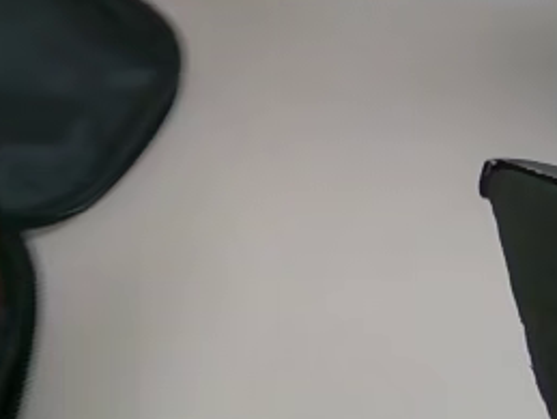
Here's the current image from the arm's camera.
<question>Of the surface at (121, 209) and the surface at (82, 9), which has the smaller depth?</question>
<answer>the surface at (121, 209)</answer>
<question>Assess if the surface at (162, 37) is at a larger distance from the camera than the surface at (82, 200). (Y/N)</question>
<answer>Y</answer>
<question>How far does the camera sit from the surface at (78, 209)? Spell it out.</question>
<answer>two hundred fifty-one millimetres</answer>
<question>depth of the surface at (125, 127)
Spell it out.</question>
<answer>two hundred seventy-two millimetres</answer>
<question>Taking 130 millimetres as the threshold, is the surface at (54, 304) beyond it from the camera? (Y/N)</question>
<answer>Y</answer>
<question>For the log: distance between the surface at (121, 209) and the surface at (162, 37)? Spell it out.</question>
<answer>seventy-two millimetres</answer>
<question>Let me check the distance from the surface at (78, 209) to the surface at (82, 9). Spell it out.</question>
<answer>ninety-one millimetres</answer>
